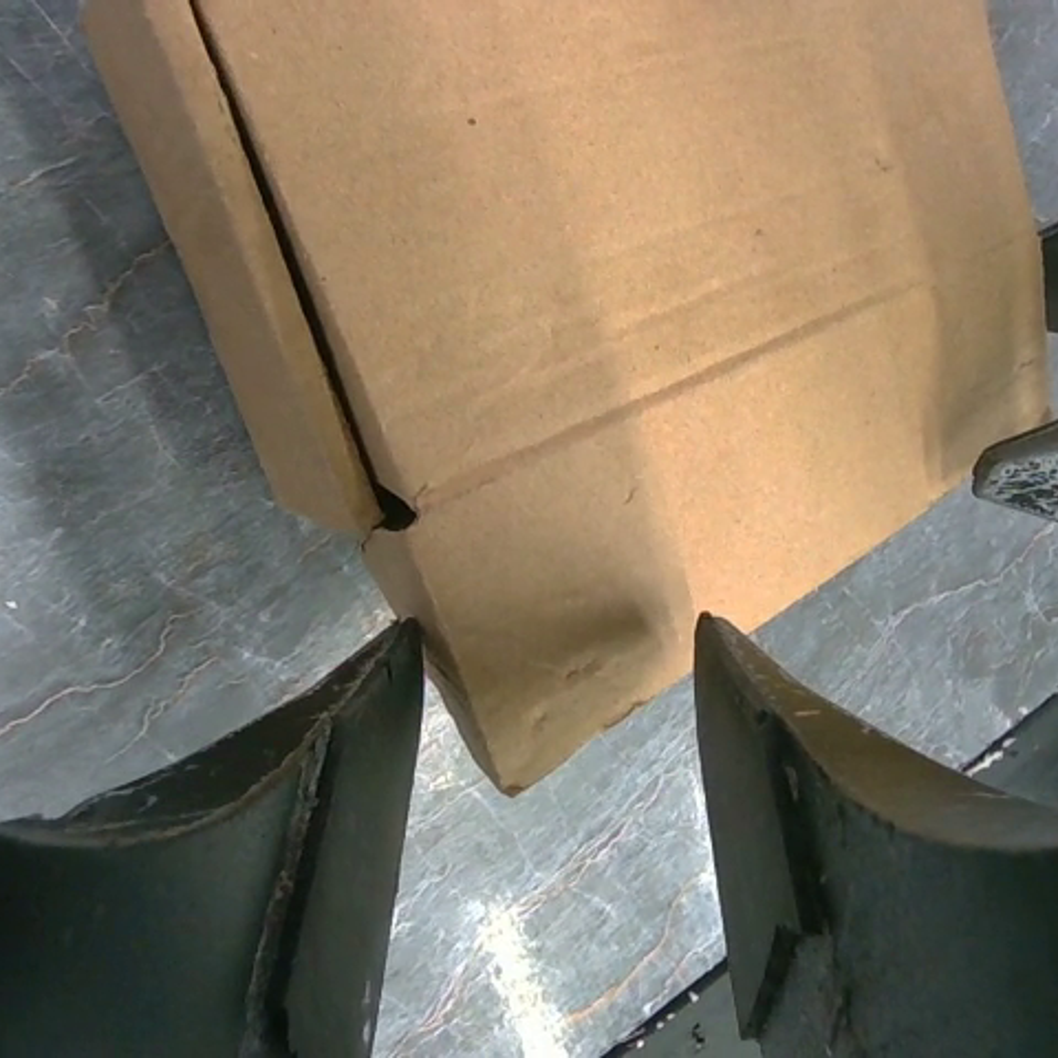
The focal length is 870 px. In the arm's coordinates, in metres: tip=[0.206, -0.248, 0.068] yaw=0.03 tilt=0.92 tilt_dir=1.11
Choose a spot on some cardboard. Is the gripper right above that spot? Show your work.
Cardboard: at (660, 281)
Spot straight below the gripper: (555, 644)
Offset right in the picture ≈ 0.019 m
Offset up in the picture ≈ 0.062 m
Picture right, in the arm's axes = (cos(yaw), sin(yaw)) = (cos(0.03), sin(0.03)) = (1.000, 0.030)
Picture up, in the arm's axes = (-sin(yaw), cos(yaw)) = (-0.030, 1.000)
Move = offset right × picture right + offset up × picture up = 0.019 × (1.000, 0.030) + 0.062 × (-0.030, 1.000) = (0.017, 0.063) m
Goal = tip + move = (0.206, -0.248) + (0.017, 0.063) = (0.223, -0.185) m
Length of the move = √(0.017² + 0.063²) = 0.065 m
Lined up (within 0.02 m)? 0.065 ≥ 0.02, so no
